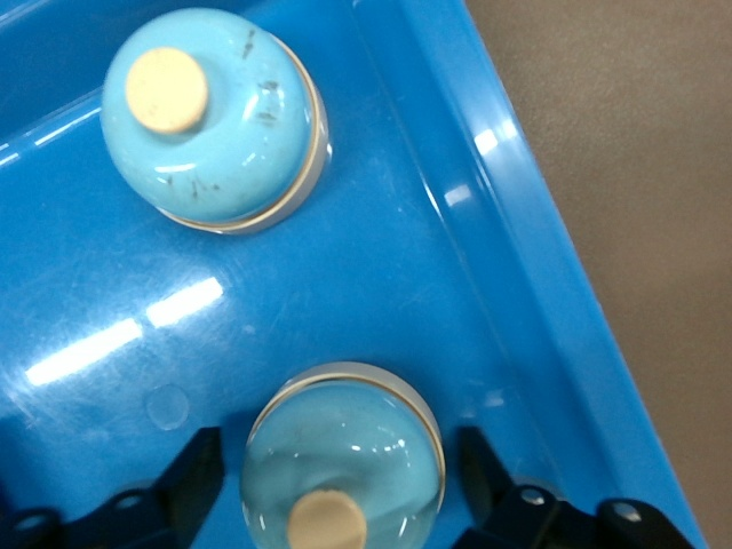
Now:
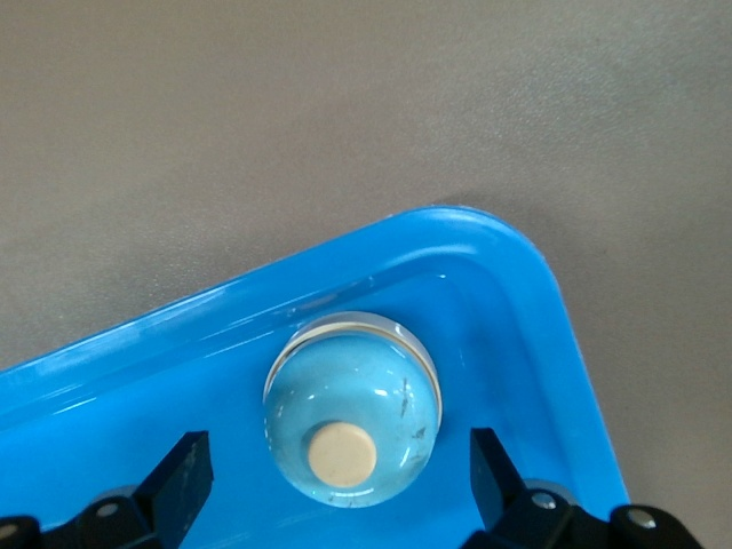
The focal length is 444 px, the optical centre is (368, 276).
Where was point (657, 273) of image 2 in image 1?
out of view
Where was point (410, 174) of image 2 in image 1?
out of view
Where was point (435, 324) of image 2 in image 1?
[315, 43]
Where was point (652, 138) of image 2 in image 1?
out of view
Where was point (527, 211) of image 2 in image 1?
out of view
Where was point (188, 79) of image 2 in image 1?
out of view
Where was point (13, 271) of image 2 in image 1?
out of view
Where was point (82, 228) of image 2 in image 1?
out of view
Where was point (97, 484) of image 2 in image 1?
out of view
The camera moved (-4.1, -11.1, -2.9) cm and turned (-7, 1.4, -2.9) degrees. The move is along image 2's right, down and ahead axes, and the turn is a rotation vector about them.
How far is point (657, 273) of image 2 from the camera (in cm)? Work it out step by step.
Match in image 1: out of view, so can't triangulate
Depth by eye ~ 16.0 cm
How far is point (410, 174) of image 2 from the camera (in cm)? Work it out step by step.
Match in image 1: out of view, so can't triangulate
Depth by eye ~ 16.0 cm
